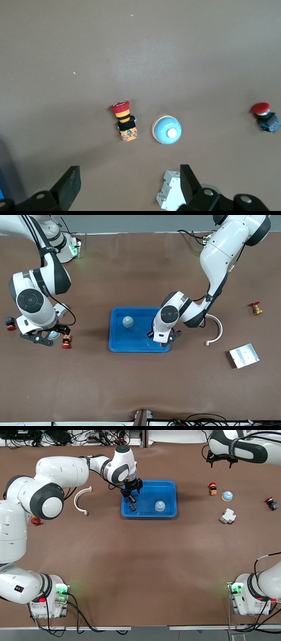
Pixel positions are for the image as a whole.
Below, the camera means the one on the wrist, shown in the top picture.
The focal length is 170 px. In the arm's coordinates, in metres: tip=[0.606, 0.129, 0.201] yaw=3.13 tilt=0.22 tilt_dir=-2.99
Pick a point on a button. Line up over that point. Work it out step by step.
Button: at (124, 121)
Where the gripper would land: (114, 127)
Offset right in the picture ≈ 0.019 m
Offset up in the picture ≈ 0.016 m
Picture right, in the arm's axes = (cos(yaw), sin(yaw)) = (cos(3.13), sin(3.13)) = (-1.000, 0.012)
Picture up, in the arm's axes = (-sin(yaw), cos(yaw)) = (-0.012, -1.000)
Move = offset right × picture right + offset up × picture up = 0.019 × (-1.000, 0.012) + 0.016 × (-0.012, -1.000) = (-0.019, -0.016) m
Target = tip + move = (0.606, 0.129) + (-0.019, -0.016) = (0.587, 0.113) m
Distance to move = √((-0.019)² + (-0.016)²) = 0.025 m
Lined up to begin with (within 0.02 m)? 0.025 ≥ 0.02, so no
